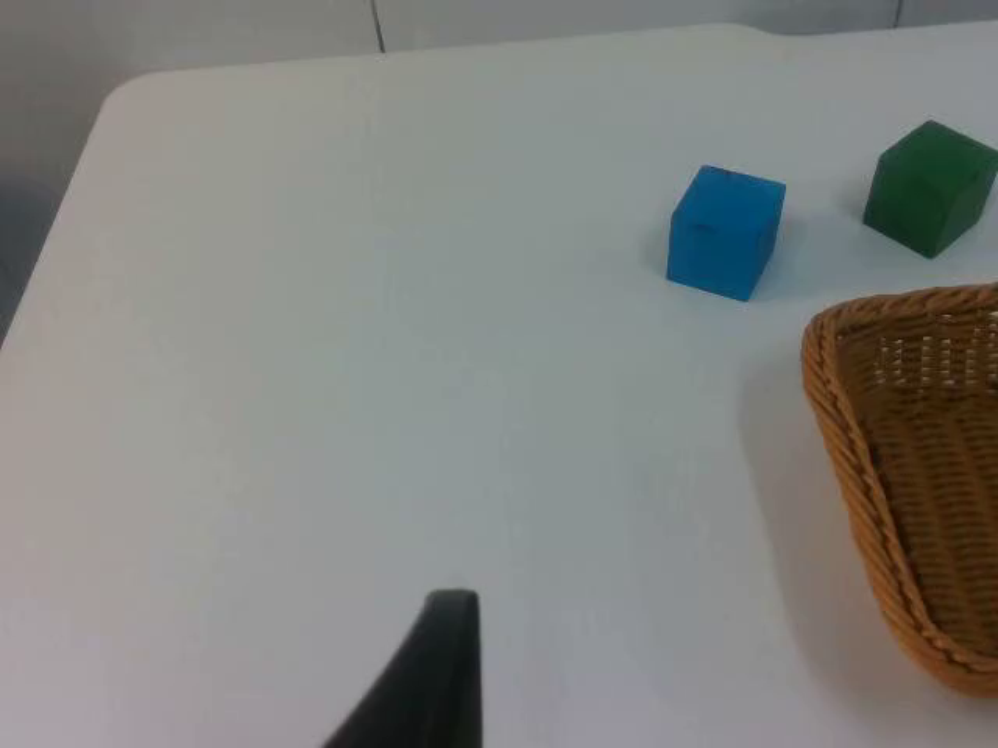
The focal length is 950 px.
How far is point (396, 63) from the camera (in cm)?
74.5
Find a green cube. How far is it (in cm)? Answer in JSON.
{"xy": [928, 189], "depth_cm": 53.0}
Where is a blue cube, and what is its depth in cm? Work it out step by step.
Location: (725, 231)
Opposite edges: (708, 291), (738, 172)
Size in pixels = √((738 − 708)² + (291 − 172)²) = 123 px
Physical size ≈ 6.9 cm
Distance = focal length × physical size / size in pixels = 950 × 6.9 / 123 = 53.3 cm
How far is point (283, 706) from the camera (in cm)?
41.2
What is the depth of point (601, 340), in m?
0.537
